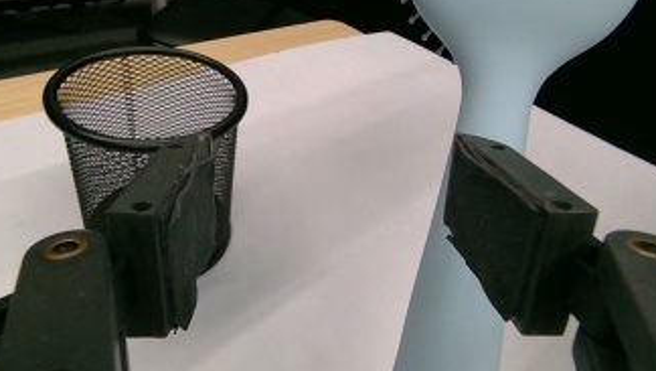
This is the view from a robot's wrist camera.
<question>Tell me the distance between the camera and the surface at 525,136.</question>
<answer>13.3cm</answer>
<question>Would you say the surface at 436,329 lies more than 7cm from where the camera is?</question>
<answer>yes</answer>
<question>What's the range from the camera to the surface at 300,63?</question>
<answer>46.1cm</answer>
<question>Does the surface at 106,94 or the surface at 365,284 sit farther from the camera?</question>
<answer>the surface at 365,284</answer>
